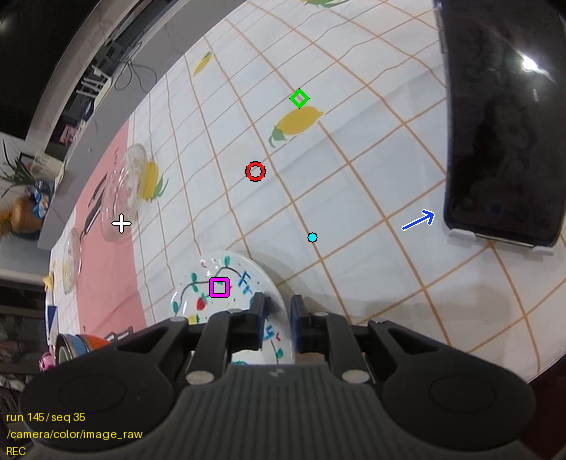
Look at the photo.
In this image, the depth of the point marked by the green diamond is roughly 8.3 inches.
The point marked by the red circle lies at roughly 8.7 inches from the camera.
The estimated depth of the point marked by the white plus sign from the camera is 13.6 inches.
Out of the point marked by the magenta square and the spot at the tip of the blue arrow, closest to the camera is the spot at the tip of the blue arrow.
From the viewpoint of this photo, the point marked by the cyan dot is 7.2 inches away.
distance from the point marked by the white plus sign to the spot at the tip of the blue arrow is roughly 15.1 inches
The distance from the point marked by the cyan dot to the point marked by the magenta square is 2.9 inches.
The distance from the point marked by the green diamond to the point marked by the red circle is 3.0 inches.
